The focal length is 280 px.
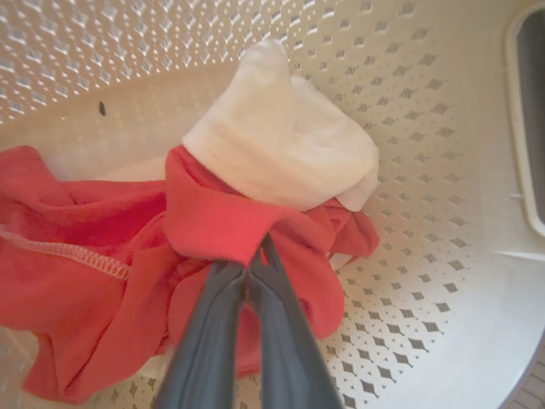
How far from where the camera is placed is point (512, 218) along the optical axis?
0.125 metres

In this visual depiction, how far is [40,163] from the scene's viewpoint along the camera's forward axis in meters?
0.154

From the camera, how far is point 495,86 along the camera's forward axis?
0.361 ft

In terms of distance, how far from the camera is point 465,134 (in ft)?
0.417

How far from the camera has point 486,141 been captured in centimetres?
12.2

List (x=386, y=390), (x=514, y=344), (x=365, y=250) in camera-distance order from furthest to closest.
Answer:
(x=365, y=250), (x=386, y=390), (x=514, y=344)

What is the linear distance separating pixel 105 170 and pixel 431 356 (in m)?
0.222

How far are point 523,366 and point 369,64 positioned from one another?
6.19 inches

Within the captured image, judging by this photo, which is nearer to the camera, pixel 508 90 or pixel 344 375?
pixel 508 90

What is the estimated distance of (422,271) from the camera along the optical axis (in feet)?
0.555

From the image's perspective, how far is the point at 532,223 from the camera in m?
0.120

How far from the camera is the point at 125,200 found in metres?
0.156

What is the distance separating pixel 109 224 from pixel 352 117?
6.17 inches

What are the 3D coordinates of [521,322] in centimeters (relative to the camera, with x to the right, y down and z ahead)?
(11.4, 5.4, 13.0)

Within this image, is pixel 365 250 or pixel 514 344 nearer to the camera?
pixel 514 344

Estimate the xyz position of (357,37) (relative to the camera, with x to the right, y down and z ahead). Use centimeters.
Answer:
(4.0, -7.9, 13.0)

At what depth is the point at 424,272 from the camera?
0.168 metres

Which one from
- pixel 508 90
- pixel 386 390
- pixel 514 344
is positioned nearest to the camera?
pixel 508 90

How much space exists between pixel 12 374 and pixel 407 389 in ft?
0.735

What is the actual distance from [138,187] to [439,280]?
185mm

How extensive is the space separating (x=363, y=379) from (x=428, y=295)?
6.1 centimetres

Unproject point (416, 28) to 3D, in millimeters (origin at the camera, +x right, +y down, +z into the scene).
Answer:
(60, -73, 114)

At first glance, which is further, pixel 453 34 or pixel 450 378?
pixel 450 378
